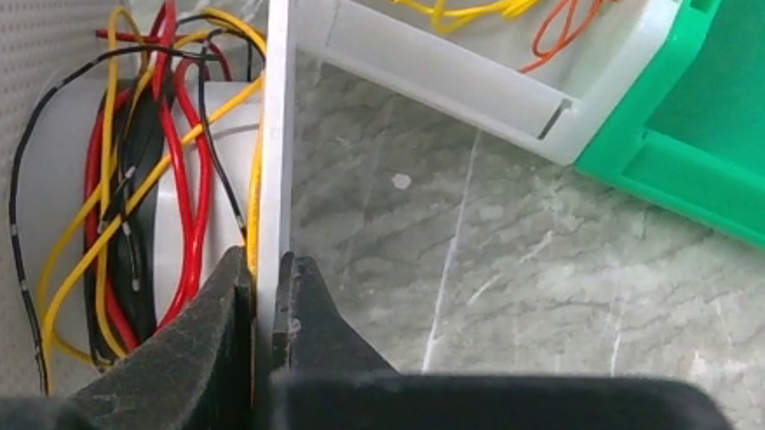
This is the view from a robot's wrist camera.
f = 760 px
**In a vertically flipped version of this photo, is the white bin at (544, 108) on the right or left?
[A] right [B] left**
A

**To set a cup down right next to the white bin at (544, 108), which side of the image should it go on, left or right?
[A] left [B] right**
B

